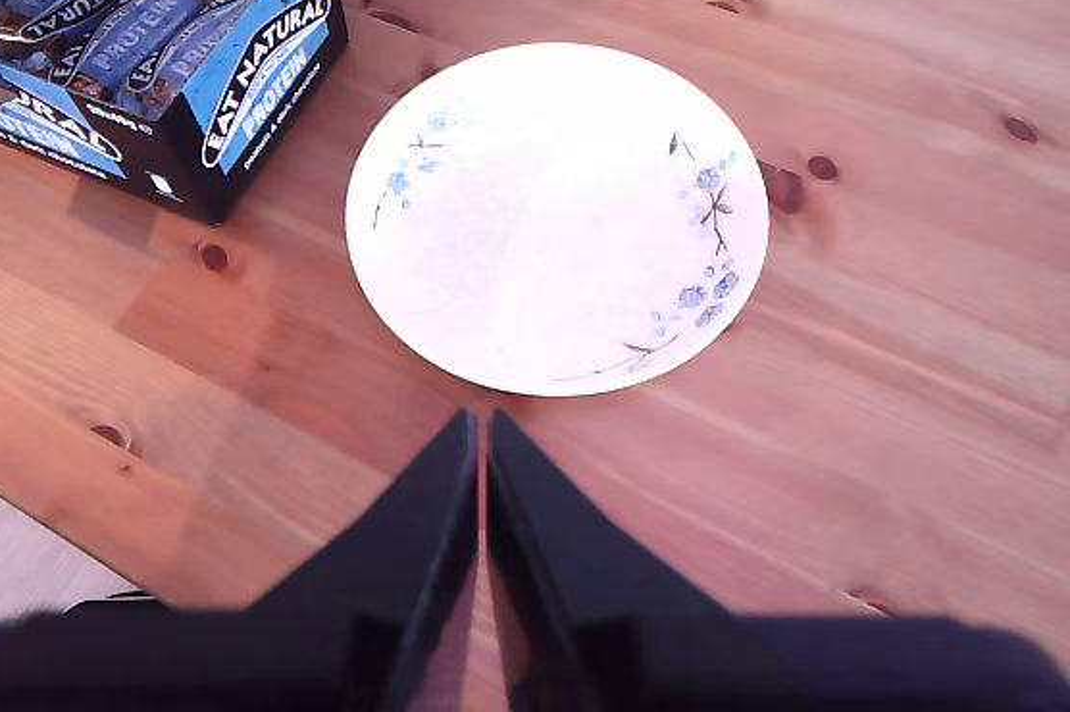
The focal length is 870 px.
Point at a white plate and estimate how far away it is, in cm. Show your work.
Position in the image: (559, 220)
Edge pixels: (345, 220), (766, 220)
Span in pixels = 766 - 345 = 421 px
Real span ~ 19.2 cm
Depth = focal length * real span / span in pixels = 870 * 19.2 / 421 = 39.7 cm
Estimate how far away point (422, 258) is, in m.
0.422
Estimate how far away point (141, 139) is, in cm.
39.0
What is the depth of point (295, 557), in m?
0.364
